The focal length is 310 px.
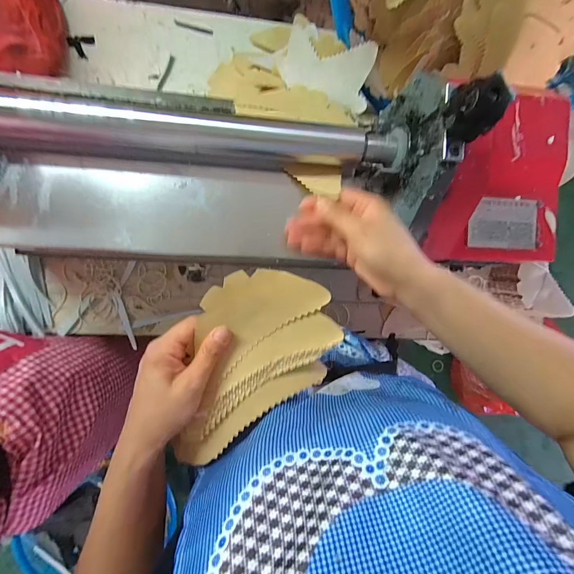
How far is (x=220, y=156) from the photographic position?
1.101 ft

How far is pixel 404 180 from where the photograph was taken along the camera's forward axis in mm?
351

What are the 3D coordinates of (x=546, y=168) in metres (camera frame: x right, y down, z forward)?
(0.330, -0.151, 0.400)

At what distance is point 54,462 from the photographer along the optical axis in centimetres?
38.5

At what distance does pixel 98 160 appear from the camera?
0.331 metres

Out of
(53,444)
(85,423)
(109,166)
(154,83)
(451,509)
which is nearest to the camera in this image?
(451,509)

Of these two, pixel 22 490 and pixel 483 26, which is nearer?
pixel 22 490

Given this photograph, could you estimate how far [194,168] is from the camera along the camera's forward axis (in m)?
0.338

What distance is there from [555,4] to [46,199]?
2.233ft

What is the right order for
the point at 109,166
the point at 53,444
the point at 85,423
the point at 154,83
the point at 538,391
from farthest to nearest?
the point at 154,83 > the point at 85,423 > the point at 53,444 > the point at 109,166 > the point at 538,391

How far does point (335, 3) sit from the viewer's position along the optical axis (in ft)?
1.335

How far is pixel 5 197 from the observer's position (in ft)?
1.061

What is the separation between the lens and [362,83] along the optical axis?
46.7 centimetres

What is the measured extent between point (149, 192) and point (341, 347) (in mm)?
308

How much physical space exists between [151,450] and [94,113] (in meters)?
0.309

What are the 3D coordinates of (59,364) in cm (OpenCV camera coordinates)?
(-29.7, 10.1, 41.0)

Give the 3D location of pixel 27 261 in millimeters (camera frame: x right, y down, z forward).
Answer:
(-407, -40, 494)

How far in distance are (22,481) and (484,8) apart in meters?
0.824

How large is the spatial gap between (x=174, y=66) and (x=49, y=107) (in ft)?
0.985

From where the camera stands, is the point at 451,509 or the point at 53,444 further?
the point at 53,444

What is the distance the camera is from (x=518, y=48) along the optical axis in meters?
0.454

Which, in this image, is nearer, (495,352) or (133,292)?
(495,352)

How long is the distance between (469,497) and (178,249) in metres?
0.329
